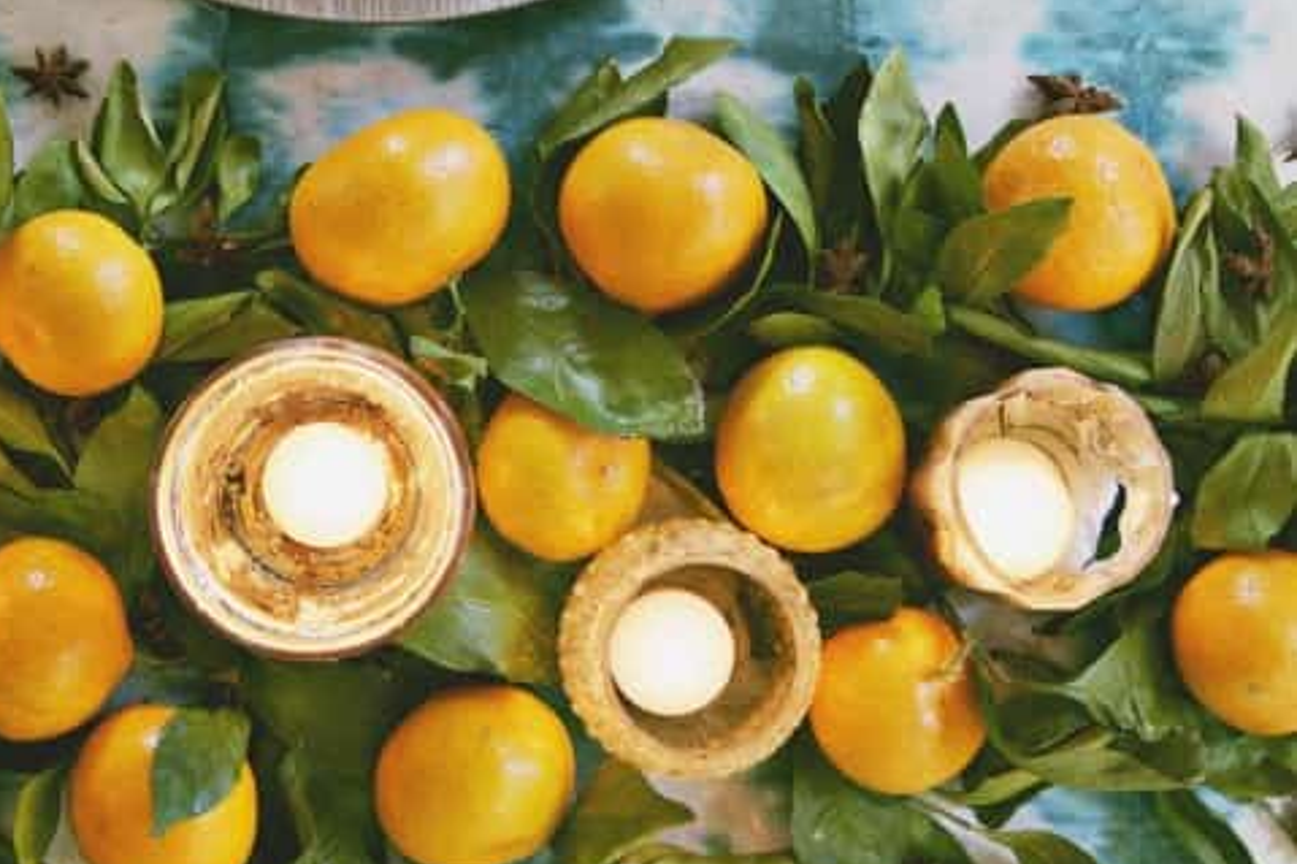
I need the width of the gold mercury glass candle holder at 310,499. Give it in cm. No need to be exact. 9 centimeters
